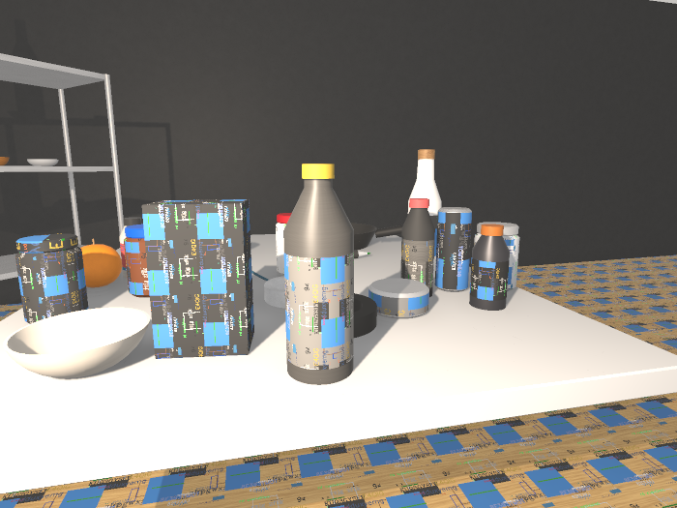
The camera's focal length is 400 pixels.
**how far away is the can located at <453, 249> from the camera in this shot
(a) 337 mm
(b) 636 mm**
b

**Estimate the camera's range to the bottle located at <319, 283>.
(a) 51 mm
(b) 97 mm
(c) 354 mm
(d) 185 mm**
c

**Between the spot at pixel <206, 222> and the spot at pixel <469, 428>, which is nearer the lens?
(a) the spot at pixel <206, 222>
(b) the spot at pixel <469, 428>**
a

**Range to the spot at pixel <359, 338>?
(a) 218 mm
(b) 477 mm**
b

